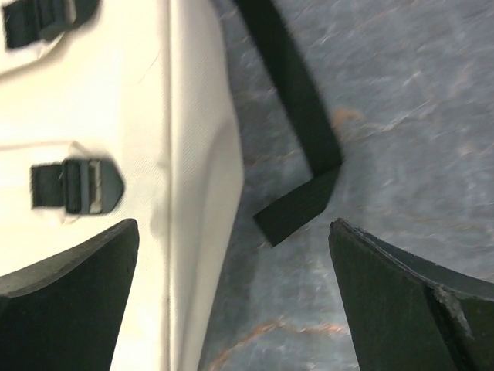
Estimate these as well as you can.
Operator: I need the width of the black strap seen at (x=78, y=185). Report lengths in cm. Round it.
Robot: About 3 cm.
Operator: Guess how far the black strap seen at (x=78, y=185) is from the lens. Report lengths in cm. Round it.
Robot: Somewhere near 18 cm.
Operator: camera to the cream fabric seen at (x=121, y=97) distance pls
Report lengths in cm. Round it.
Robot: That's 17 cm.
